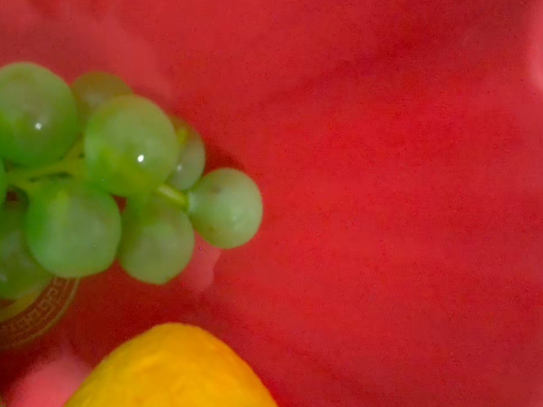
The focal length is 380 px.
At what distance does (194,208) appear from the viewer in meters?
0.094

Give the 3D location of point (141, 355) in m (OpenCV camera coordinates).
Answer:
(-0.027, 0.030, 0.073)

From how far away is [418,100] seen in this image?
8.4 centimetres

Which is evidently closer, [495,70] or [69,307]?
[495,70]

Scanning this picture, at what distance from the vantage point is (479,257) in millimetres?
83

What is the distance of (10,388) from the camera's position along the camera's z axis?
95mm

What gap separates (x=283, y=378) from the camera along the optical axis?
0.097 metres

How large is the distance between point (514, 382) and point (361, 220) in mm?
37

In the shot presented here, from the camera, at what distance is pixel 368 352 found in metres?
0.089

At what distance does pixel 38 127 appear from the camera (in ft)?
0.226

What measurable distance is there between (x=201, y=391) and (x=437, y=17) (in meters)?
0.075

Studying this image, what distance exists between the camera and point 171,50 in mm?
97

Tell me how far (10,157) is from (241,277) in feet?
0.211

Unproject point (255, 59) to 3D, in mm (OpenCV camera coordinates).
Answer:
(-5, -32, 95)

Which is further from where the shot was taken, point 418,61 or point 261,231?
point 261,231

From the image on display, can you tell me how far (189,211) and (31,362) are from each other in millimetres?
66

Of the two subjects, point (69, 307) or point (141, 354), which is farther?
point (69, 307)

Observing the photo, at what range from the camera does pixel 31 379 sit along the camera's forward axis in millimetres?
98

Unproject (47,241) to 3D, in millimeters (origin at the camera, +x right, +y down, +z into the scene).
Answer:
(-45, 7, 68)

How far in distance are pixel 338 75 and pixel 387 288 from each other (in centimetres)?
4.4

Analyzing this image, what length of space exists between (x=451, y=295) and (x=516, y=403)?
0.019 m
